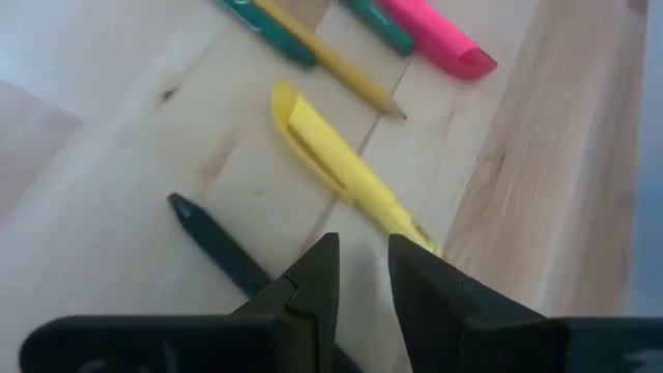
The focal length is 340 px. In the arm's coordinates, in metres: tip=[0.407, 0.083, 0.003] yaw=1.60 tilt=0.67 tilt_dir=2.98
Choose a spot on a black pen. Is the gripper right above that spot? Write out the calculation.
Black pen: at (217, 244)
Where the gripper would land: (356, 250)
Gap right in the image ≈ -0.049 m
Gap up in the image ≈ 0.001 m
Image right, in the arm's axes = (cos(yaw), sin(yaw)) = (cos(1.60), sin(1.60)) = (-0.029, 1.000)
Image up, in the arm's axes = (-sin(yaw), cos(yaw)) = (-1.000, -0.029)
Move = gap right · image right + gap up · image up = -0.049 · (-0.029, 1.000) + 0.001 · (-1.000, -0.029) = (0.000, -0.049) m
Target = tip + move = (0.407, 0.083) + (0.000, -0.049) = (0.407, 0.034) m
Length of the move = √(0.000² + (-0.049)²) = 0.049 m
Lined up (within 0.02 m)? 0.049 ≥ 0.02, so no
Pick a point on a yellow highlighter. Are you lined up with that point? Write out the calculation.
Yellow highlighter: at (342, 170)
Where the gripper would land: (356, 250)
Gap right in the image ≈ -0.006 m
Gap up in the image ≈ 0.028 m
Image right, in the arm's axes = (cos(yaw), sin(yaw)) = (cos(1.60), sin(1.60)) = (-0.029, 1.000)
Image up, in the arm's axes = (-sin(yaw), cos(yaw)) = (-1.000, -0.029)
Move = gap right · image right + gap up · image up = -0.006 · (-0.029, 1.000) + 0.028 · (-1.000, -0.029) = (-0.028, -0.007) m
Target = tip + move = (0.407, 0.083) + (-0.028, -0.007) = (0.379, 0.076) m
Length of the move = √((-0.028)² + (-0.007)²) = 0.029 m
Lined up (within 0.02 m)? 0.029 ≥ 0.02, so no
